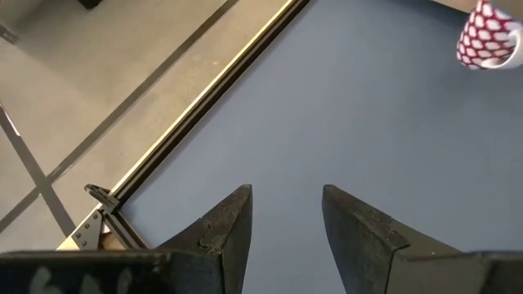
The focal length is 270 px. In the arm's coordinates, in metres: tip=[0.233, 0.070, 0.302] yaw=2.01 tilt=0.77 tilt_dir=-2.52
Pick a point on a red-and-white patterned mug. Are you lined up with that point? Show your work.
Red-and-white patterned mug: at (489, 48)
Where the gripper would land if lowered straight down: (309, 242)
Offset right in the image ≈ 0.223 m
Offset up in the image ≈ 0.198 m
Image right, in the arm's axes = (cos(yaw), sin(yaw)) = (cos(2.01), sin(2.01)) = (-0.425, 0.905)
Image up, in the arm's axes = (-sin(yaw), cos(yaw)) = (-0.905, -0.425)
Move = offset right * image right + offset up * image up = 0.223 * (-0.425, 0.905) + 0.198 * (-0.905, -0.425) = (-0.274, 0.118) m
Goal = tip + move = (0.233, 0.070) + (-0.274, 0.118) = (-0.041, 0.188) m
Distance to move = sqrt((-0.274)^2 + 0.118^2) = 0.298 m
Lined up (within 0.02 m)? 0.298 >= 0.02, so no
